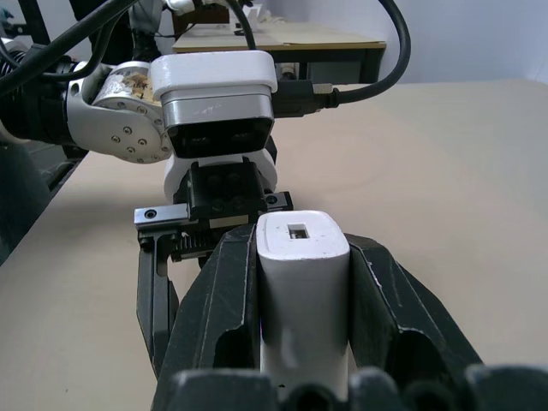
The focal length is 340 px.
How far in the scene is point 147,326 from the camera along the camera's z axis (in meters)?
0.12

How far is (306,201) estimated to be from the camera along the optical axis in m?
0.28

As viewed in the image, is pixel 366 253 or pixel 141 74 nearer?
pixel 366 253

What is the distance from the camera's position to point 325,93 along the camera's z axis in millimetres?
144

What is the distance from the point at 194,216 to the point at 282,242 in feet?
0.24

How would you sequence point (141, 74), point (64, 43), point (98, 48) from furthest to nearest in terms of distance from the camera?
point (141, 74) > point (98, 48) > point (64, 43)

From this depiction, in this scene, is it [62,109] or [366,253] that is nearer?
[366,253]

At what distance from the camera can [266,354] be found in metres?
0.08

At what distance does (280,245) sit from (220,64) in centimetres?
7.2

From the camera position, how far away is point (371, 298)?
0.222 ft

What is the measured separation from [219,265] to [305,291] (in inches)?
0.79

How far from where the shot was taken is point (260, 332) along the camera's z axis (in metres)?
0.08

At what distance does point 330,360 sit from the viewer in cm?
8.5

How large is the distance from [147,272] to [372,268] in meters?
0.10

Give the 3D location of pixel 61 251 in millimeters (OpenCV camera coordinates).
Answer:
(-143, 31, 228)

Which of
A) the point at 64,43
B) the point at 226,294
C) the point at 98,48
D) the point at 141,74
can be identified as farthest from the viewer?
the point at 141,74

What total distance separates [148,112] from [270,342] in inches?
7.11

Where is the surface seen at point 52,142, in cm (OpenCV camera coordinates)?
(-15.2, -4.4, 23.3)

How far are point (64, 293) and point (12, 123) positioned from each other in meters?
0.12

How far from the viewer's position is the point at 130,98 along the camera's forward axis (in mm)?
212

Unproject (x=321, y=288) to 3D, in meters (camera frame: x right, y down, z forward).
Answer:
(0.012, 0.019, 0.076)

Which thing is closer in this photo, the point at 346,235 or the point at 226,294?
the point at 226,294

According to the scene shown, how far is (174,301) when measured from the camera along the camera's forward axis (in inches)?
5.31
